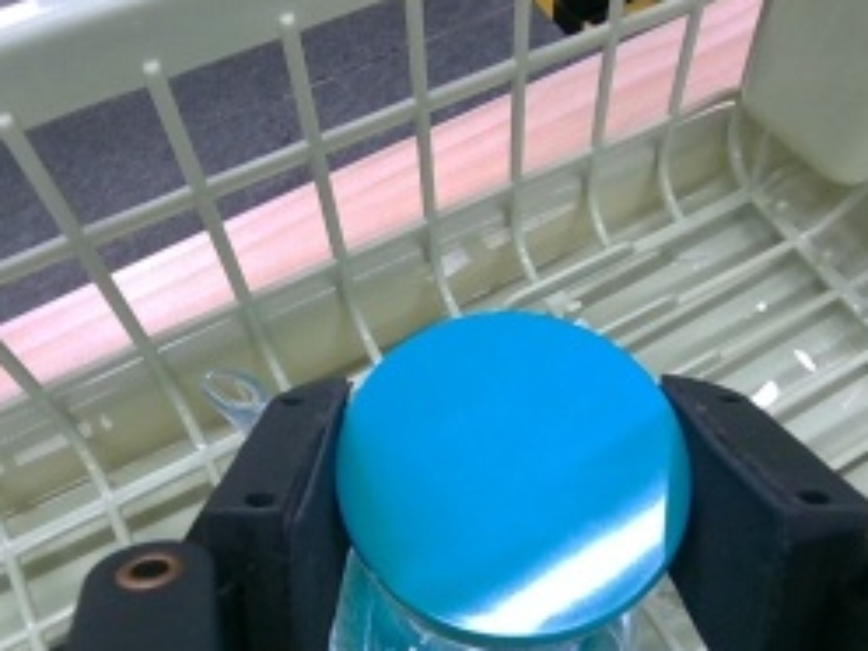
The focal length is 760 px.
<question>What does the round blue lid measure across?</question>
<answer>3.6 centimeters.</answer>
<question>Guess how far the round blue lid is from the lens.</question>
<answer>7.7 centimeters.</answer>
